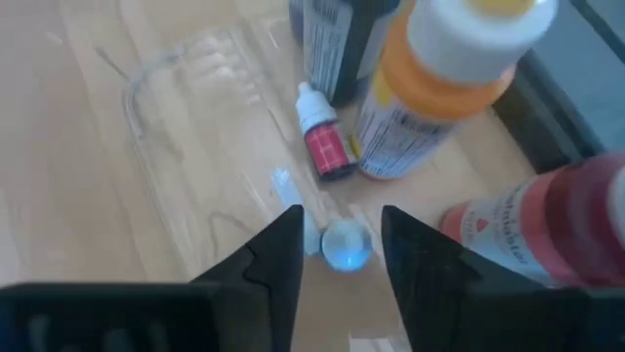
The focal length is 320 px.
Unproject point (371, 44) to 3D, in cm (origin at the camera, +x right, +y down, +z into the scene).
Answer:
(2.3, -5.1, 12.2)

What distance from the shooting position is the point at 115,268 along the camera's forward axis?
0.472ft

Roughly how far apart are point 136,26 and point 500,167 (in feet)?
0.69

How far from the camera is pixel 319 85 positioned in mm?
153

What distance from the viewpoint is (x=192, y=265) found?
14.6cm

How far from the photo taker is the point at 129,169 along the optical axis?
156 mm

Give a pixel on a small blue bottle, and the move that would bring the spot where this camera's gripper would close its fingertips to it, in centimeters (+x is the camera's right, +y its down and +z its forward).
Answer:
(344, 243), offset (0.1, 0.4, 0.1)

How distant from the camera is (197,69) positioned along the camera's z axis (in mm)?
172

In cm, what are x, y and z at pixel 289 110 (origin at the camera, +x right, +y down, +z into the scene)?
(-1.1, -3.5, 16.8)

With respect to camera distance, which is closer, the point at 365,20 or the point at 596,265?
the point at 596,265

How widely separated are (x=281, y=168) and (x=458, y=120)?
92 mm

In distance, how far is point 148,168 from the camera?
156 millimetres

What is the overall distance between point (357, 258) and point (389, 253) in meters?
0.01

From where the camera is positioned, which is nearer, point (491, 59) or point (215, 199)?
point (491, 59)

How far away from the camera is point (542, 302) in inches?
1.67

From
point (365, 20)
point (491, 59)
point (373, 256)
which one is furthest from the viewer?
point (373, 256)

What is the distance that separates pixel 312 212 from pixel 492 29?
10.8 centimetres

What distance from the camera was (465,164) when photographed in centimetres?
16.3
